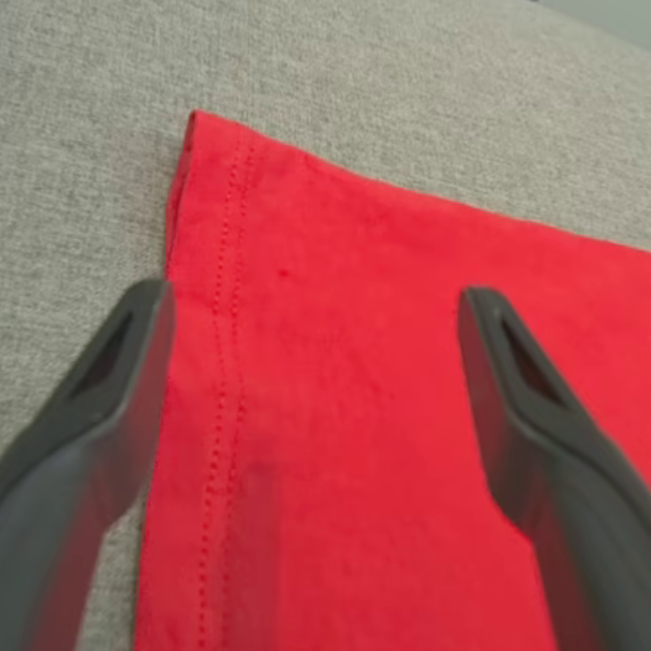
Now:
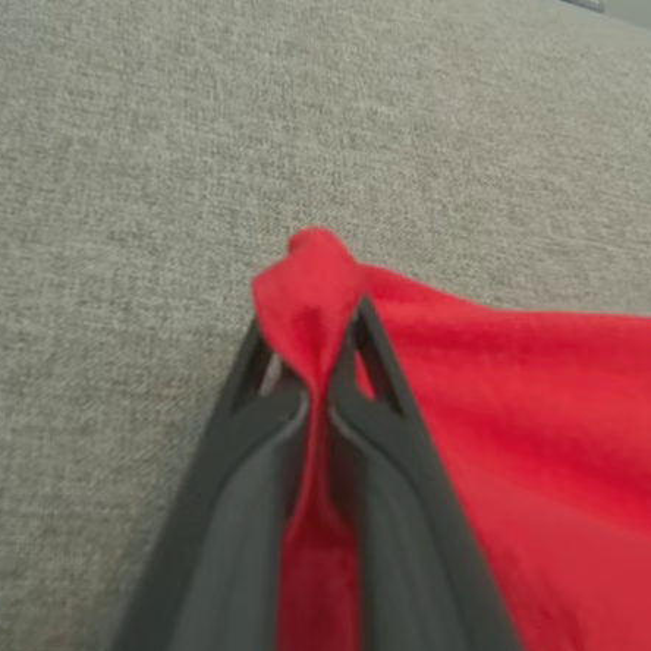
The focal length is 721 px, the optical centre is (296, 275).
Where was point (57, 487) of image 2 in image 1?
[13, 310]
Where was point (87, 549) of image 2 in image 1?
[31, 351]
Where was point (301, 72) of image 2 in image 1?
[228, 27]
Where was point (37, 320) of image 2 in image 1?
[3, 198]
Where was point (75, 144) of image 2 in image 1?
[38, 70]
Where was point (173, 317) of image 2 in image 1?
[105, 205]
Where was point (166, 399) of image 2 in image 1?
[95, 261]
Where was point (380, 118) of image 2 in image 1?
[289, 69]
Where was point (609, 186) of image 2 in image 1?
[471, 141]
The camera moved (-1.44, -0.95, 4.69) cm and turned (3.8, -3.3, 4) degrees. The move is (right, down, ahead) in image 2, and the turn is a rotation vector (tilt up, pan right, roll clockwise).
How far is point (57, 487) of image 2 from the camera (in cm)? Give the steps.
In image 1: (13, 310)
Lens distortion: small
Corrected for the turn = (13, 310) rotated by (-3.8, 3.3, -4) degrees = (63, 375)
Shift in y = 375 - 487 = -112 px
Pixels from centre = 375 - 275 = 100 px
Depth = (focal length * move down - pixels from centre * move ahead) / shift = (721 * (-0.95) - 100 * 4.69) / (-112) = (-684.95 - 469) / (-112) = -1153.95 / (-112) = 10.3 cm
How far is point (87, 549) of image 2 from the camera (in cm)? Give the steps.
In image 1: (31, 351)
Lens distortion: small
Corrected for the turn = (31, 351) rotated by (-3.8, 3.3, -4) degrees = (82, 415)
Shift in y = 415 - 549 = -134 px
Pixels from centre = 415 - 275 = 140 px
Depth = (focal length * move down - pixels from centre * move ahead) / shift = (721 * (-0.95) - 140 * 4.69) / (-134) = (-684.95 - 656.6) / (-134) = -1341.55 / (-134) = 10.0 cm
